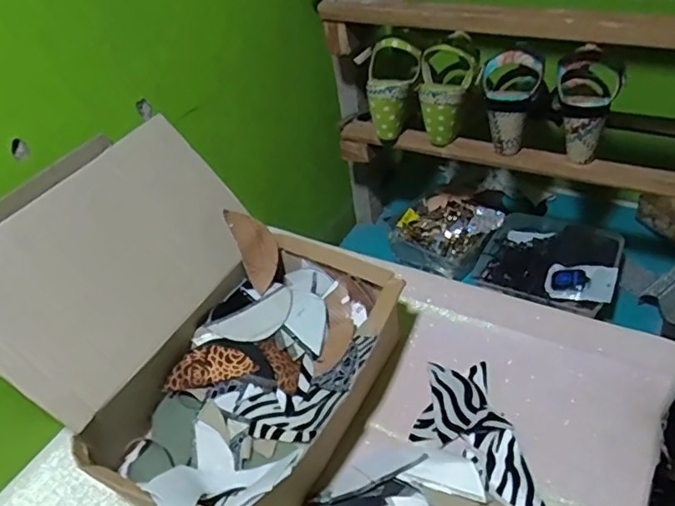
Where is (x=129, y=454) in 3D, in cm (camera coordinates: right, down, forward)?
(-22.2, 21.7, 62.6)

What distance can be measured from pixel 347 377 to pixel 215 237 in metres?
0.23

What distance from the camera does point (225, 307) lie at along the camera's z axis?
688mm

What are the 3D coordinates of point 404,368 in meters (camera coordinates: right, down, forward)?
(0.081, 0.139, 0.677)

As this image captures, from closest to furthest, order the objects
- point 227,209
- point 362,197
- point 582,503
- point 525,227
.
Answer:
point 582,503 < point 227,209 < point 525,227 < point 362,197

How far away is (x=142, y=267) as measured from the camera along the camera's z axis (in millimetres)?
643

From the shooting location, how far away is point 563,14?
2.068 feet

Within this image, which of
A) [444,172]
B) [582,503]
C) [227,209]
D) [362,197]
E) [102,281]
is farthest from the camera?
[444,172]

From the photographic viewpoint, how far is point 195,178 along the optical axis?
680 millimetres

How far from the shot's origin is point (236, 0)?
829 mm

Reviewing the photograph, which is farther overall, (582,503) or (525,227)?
(525,227)

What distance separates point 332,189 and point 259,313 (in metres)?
0.45

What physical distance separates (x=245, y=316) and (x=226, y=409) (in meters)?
0.11

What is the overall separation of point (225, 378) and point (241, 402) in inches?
1.30

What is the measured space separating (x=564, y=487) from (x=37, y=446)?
56.6cm

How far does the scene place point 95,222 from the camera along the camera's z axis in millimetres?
621

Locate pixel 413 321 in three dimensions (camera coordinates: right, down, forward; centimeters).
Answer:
(9.8, 8.9, 72.7)

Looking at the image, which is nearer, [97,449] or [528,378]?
[97,449]

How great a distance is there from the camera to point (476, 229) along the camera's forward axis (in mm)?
930

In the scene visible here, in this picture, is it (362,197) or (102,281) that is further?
(362,197)

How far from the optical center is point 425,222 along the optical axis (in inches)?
38.55

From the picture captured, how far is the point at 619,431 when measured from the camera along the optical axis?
588mm

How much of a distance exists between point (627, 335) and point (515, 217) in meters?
0.35
